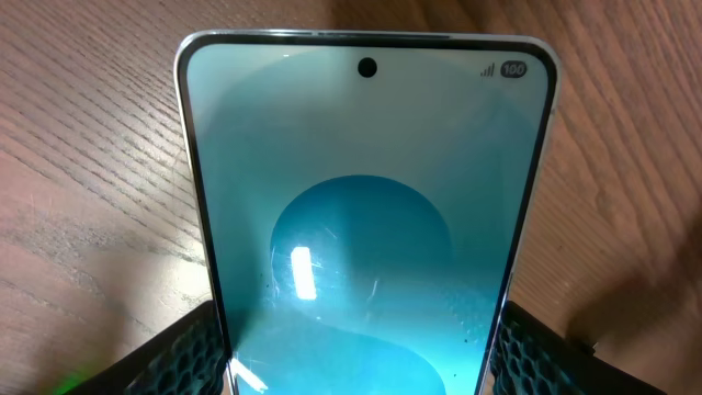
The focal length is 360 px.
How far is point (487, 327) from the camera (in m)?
0.089
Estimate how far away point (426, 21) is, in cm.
17.9
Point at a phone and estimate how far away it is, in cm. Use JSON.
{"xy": [366, 133], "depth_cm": 7.0}
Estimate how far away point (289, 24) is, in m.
0.170
